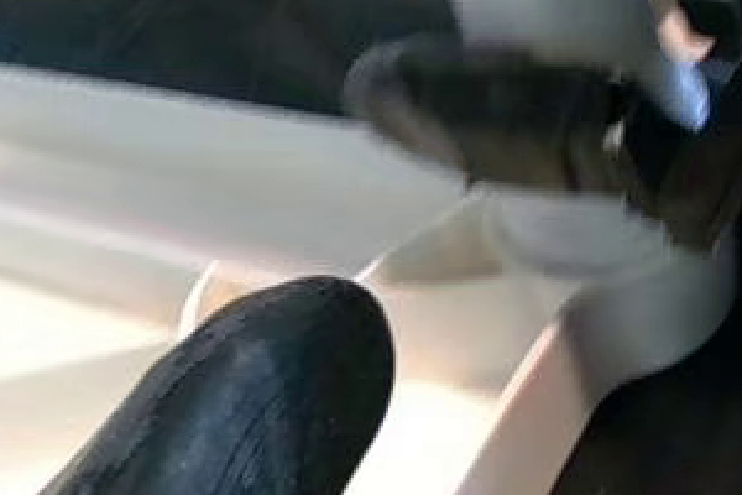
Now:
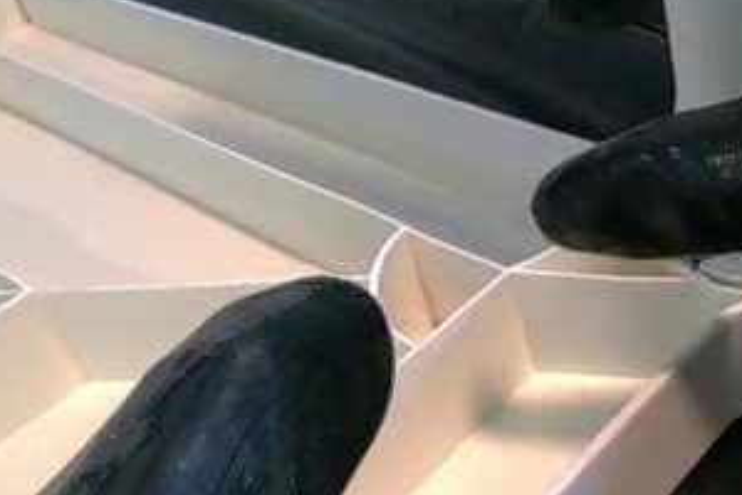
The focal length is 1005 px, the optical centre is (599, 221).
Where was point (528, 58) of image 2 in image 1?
[321, 45]
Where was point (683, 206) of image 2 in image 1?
moved
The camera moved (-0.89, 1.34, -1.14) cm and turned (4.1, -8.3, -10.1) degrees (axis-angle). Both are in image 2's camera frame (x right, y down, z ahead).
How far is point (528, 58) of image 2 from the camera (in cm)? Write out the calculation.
Match in image 1: (321, 45)
Lens distortion: small
With the camera's turn undone = (321, 45) rotated by (-4.1, 8.3, 10.1) degrees = (502, 90)
Disparity in y = 90 - 58 = 32 px
Pixels from centre = 90 - 221 = -131 px
Depth = (focal length · move down - pixels from centre · move ahead) / disparity = (1005 · 1.34 - (-131) · (-1.14)) / 32 = (1346.7 - 149.34) / 32 = 1197.36 / 32 = 37.4 cm
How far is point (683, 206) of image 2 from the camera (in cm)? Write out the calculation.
Match in image 1: it moved, so can't triangulate
Depth by eye ≈ 17.7 cm
